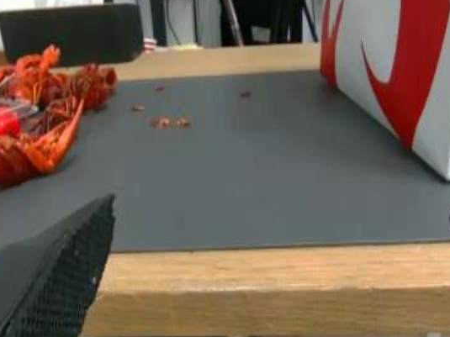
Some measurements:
<question>Guess the length of the tissue box at (101, 33).
A: 17 cm
B: 25 cm</question>
<answer>B</answer>
<question>Depth reading at the tissue box at (101, 33)?
A: 156 cm
B: 74 cm</question>
<answer>B</answer>
